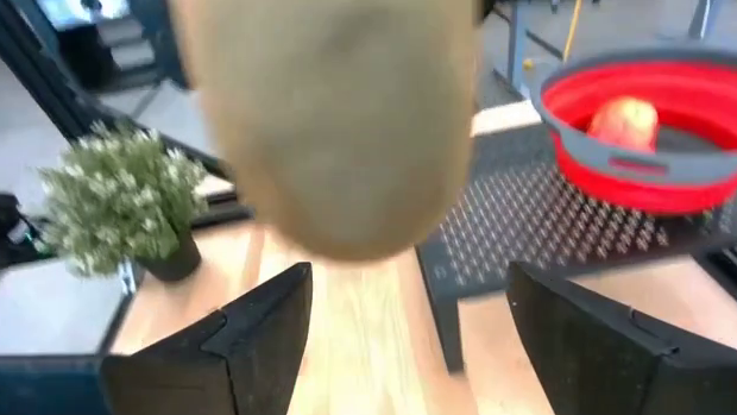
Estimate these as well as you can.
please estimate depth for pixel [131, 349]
48 cm.
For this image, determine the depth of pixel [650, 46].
37 cm.
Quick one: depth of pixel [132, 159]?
44 cm.
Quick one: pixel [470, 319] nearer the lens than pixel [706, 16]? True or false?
True.
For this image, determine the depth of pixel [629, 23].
307 cm.
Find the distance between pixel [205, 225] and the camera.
64 cm.
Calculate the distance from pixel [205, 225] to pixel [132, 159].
22 cm.
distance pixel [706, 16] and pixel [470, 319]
303 cm.
